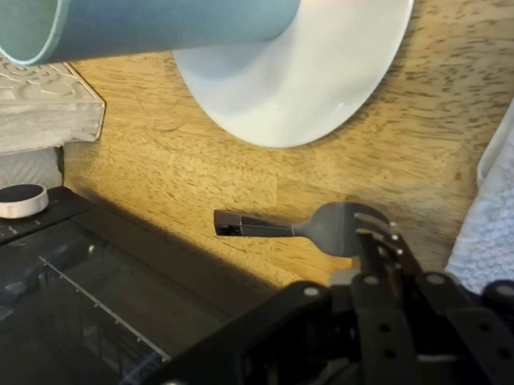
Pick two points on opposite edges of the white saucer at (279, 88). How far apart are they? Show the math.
Physical size ≈ 6.5 cm
Edge pixels: (291, 23), (334, 129)
Size in the image = sqrt((334 - 291)^2 + (129 - 23)^2) = 114 px
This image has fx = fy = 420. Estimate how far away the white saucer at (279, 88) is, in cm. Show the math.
Distance = focal length * physical size / size in the image = 420 * 6.5 / 114 = 23.9 cm
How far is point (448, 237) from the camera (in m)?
0.217
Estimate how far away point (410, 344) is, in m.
0.092
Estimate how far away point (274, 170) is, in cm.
27.8
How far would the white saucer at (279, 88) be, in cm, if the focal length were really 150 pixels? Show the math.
Distance = focal length * physical size / size in the image = 150 * 6.5 / 114 = 8.6 cm
